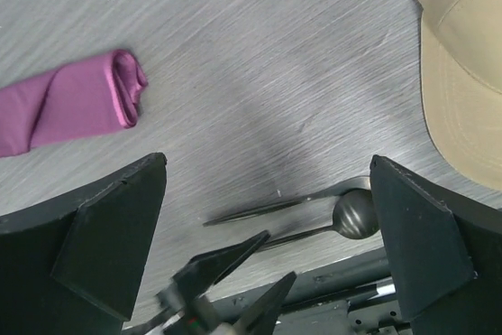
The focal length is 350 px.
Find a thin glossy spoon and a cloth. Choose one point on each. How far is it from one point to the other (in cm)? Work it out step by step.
Thin glossy spoon: pixel (354, 217), depth ≈ 34.8 cm
Cloth: pixel (87, 97), depth ≈ 39.7 cm
Difference in the image plane ≈ 31.4 cm
Depth difference = 39.7 - 34.8 = 4.9 cm
Straight-line distance = sqrt(difference in the image plane^2 + depth difference^2) = sqrt(31.4^2 + 4.9^2) = 31.8 cm
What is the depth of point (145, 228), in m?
0.13
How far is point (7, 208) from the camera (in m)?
0.52
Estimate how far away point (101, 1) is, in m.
0.39
